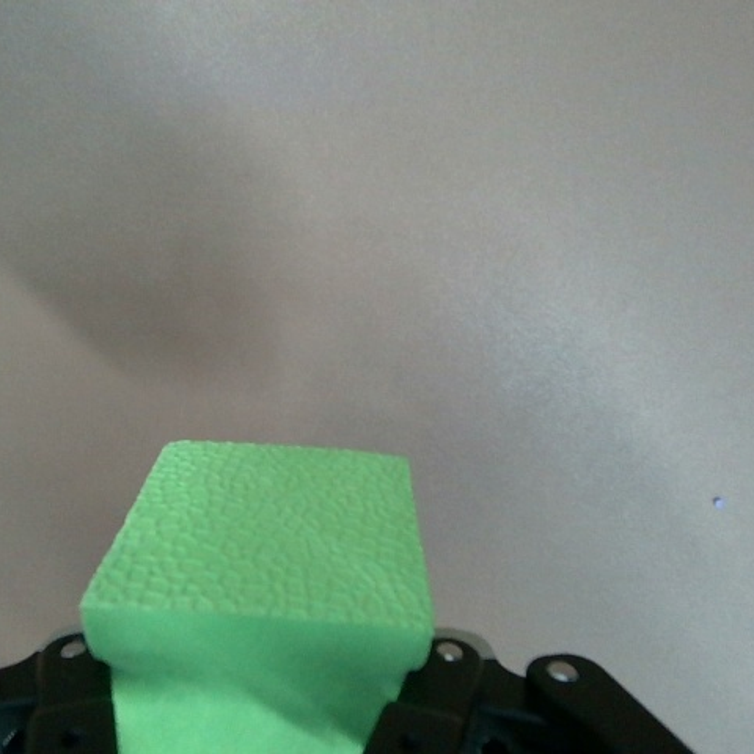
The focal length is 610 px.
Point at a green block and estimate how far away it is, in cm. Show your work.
Pixel: (258, 600)
Edge pixels: (83, 598), (429, 595)
Apparent size = sqrt((429 - 83)^2 + (598 - 595)^2) = 346 px
True size ≈ 6.1 cm
Depth = focal length * true size / apparent size = 610 * 6.1 / 346 = 10.8 cm
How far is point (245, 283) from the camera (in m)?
0.24
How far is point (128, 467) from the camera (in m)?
0.28
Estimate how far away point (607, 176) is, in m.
0.23
